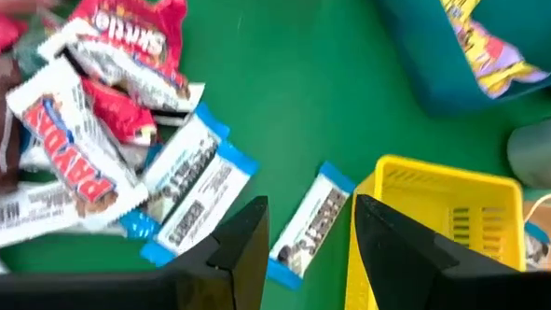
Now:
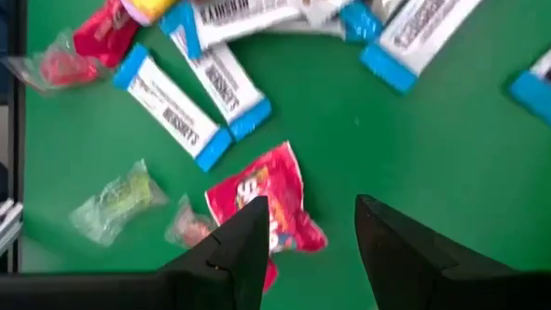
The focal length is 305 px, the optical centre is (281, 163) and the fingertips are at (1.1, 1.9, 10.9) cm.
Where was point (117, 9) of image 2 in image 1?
out of view
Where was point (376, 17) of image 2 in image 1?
[153, 219]
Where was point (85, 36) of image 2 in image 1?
out of view
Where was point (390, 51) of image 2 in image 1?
[167, 246]
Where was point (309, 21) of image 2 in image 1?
[87, 228]
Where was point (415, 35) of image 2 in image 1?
[185, 233]
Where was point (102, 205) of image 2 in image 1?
out of view
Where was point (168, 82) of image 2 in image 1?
out of view
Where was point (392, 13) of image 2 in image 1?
[165, 216]
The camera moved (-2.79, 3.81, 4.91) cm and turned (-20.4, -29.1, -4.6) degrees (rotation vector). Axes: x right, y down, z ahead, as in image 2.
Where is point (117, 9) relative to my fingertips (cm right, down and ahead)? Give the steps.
Same point in image 1: out of view, so can't triangulate
Estimated depth ≈ 19.5 cm
Right of the camera = (x - centre x) · depth / focal length = (117 - 281) · 19.5 / 305 = -10.5 cm
Down from the camera = (y - centre y) · depth / focal length = (9 - 163) · 19.5 / 305 = -9.8 cm
From the fingertips = (right, down, depth) - fingertips = (-10.5, -9.8, 19.5) - (1.1, 1.9, 10.9) = (-11.6, -11.7, 8.6) cm
Would the fingertips close on that exact spot? no
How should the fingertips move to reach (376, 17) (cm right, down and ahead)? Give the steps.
Same point in image 1: (153, 219)
Lens distortion: small
With the camera's turn undone = (153, 219) rotated by (20.4, 29.1, 4.6) degrees = (317, 103)
Disparity in y = 103 - 17 = 86 px
Pixels from centre = 103 - 163 = -60 px
Depth = (focal length · move down - pixels from centre · move ahead) / disparity = (305 · 3.81 - (-60) · 4.91) / 86 = (1162.05 - (-294.6)) / 86 = 1456.65 / 86 = 16.9 cm
Right of the camera = (x - centre x) · depth / focal length = (376 - 281) · 16.9 / 305 = 5.3 cm
Down from the camera = (y - centre y) · depth / focal length = (17 - 163) · 16.9 / 305 = -8.1 cm
From the fingertips = (right, down, depth) - fingertips = (5.3, -8.1, 16.9) - (1.1, 1.9, 10.9) = (4.2, -10.0, 6.0) cm
Would the fingertips close on that exact spot? no
